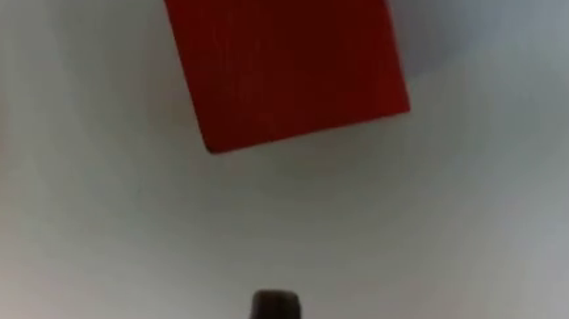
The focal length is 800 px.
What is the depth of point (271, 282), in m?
0.247
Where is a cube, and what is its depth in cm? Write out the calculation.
Position in the image: (281, 19)
Opposite edges: (178, 52), (386, 0)
Apparent size = sqrt((386 - 178)^2 + (52 - 0)^2) = 214 px
Real size ≈ 4.8 cm
Distance = focal length * real size / apparent size = 800 * 4.8 / 214 = 17.9 cm
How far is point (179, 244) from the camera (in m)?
0.250
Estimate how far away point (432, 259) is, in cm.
23.5
